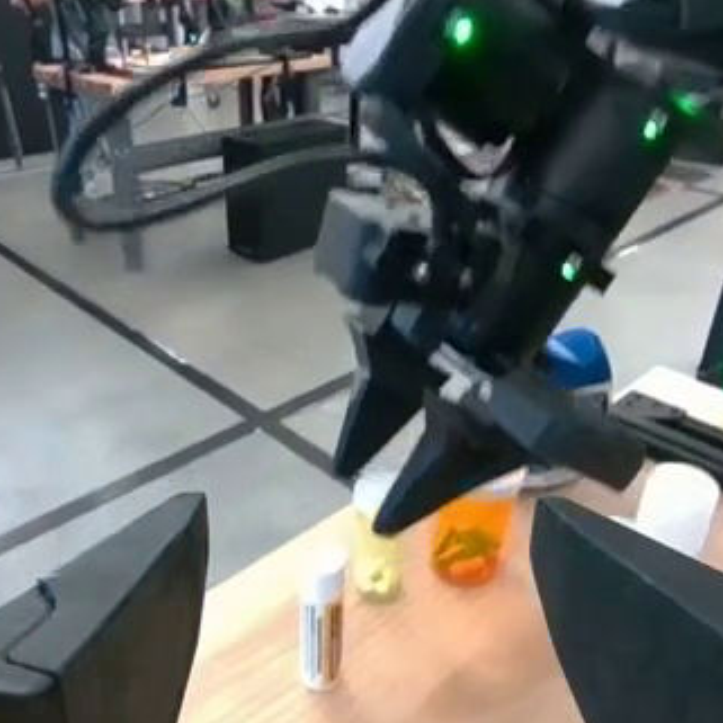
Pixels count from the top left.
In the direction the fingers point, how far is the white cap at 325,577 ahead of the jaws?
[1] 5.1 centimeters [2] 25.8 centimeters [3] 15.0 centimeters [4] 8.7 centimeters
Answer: [3] 15.0 centimeters
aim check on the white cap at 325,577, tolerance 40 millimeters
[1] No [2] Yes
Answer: [1] No
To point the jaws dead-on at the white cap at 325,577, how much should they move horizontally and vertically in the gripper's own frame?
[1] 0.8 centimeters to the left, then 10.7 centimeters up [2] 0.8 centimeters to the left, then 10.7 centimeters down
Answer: [2] 0.8 centimeters to the left, then 10.7 centimeters down
